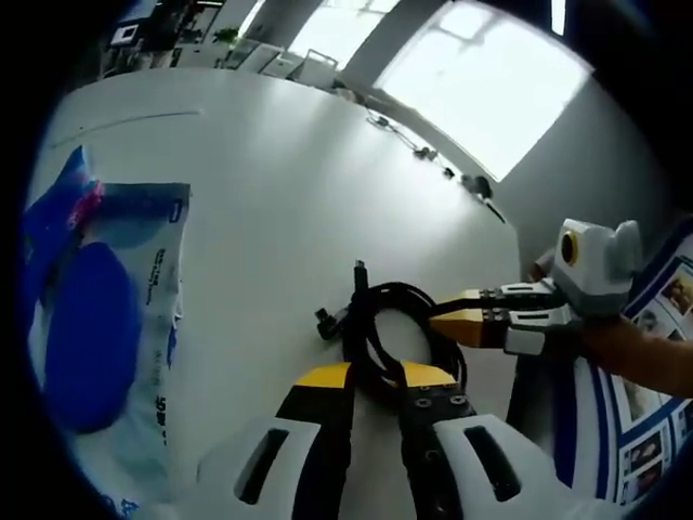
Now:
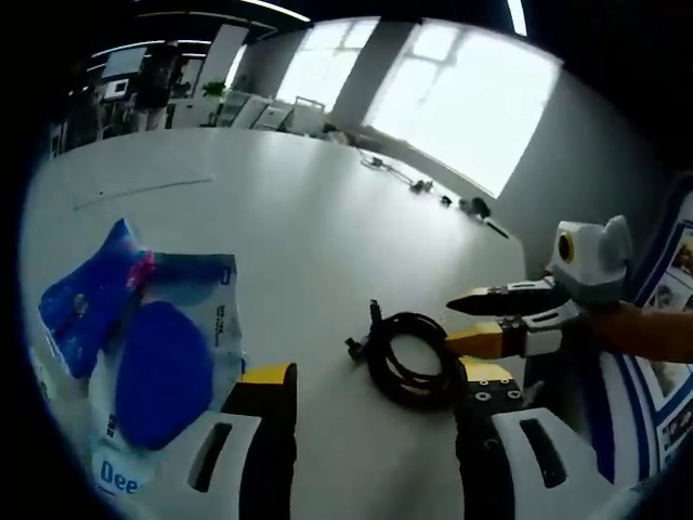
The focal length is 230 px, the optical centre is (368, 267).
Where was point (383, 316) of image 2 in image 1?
[370, 284]
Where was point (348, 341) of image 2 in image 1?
[319, 313]
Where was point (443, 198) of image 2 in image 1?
[446, 170]
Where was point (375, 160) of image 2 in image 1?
[381, 120]
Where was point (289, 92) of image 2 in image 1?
[303, 45]
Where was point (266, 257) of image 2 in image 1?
[236, 195]
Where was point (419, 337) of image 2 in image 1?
[408, 314]
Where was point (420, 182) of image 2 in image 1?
[425, 149]
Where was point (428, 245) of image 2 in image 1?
[427, 211]
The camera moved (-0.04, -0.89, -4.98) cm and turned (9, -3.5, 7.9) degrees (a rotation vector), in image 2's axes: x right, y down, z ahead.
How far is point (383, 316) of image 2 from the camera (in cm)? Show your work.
Match in image 1: (370, 284)
Lens distortion: small
Without the rotation = (370, 284) rotated by (-9, 3.5, -7.9) degrees = (389, 320)
Shift in x = 389 - 383 = 6 px, too small to triangulate
Depth ~ 24.0 cm
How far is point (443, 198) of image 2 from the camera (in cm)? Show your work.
Match in image 1: (446, 170)
Lens distortion: too large to triangulate
Depth ~ 99.0 cm
